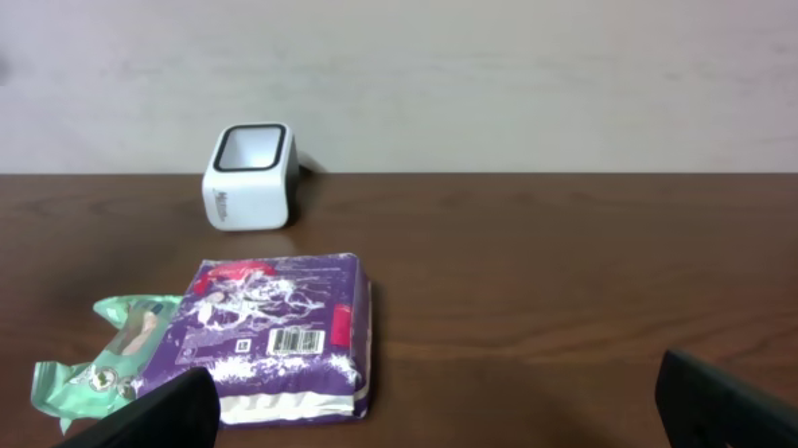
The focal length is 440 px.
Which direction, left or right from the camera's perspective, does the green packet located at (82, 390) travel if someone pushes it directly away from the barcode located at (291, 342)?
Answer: Left.
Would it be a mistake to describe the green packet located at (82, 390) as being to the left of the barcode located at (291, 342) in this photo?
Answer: No.
